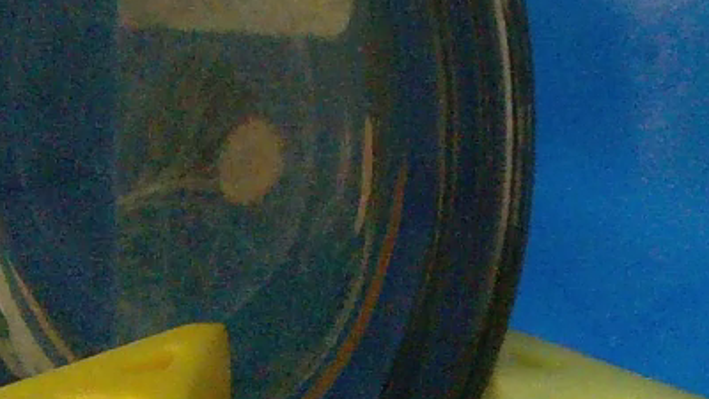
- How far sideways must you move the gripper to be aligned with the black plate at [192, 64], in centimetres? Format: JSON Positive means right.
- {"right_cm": -2.5}
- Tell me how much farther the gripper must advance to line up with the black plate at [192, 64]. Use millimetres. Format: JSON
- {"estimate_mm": 38}
